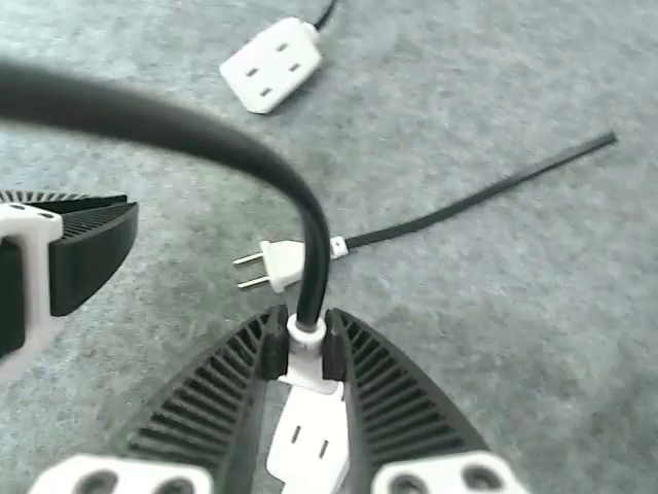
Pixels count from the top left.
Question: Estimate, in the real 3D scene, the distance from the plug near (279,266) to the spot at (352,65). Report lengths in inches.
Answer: 6.0 inches

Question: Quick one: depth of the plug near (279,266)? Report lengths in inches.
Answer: 9.1 inches

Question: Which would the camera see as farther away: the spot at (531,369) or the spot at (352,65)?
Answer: the spot at (352,65)

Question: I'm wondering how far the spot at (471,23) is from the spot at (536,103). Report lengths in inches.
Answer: 3.1 inches

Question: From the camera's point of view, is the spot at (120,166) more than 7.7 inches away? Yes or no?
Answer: yes

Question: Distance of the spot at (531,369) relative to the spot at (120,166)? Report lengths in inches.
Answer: 10.4 inches

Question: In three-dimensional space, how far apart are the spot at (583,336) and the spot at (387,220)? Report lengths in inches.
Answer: 4.1 inches

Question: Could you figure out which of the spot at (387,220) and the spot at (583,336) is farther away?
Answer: the spot at (387,220)

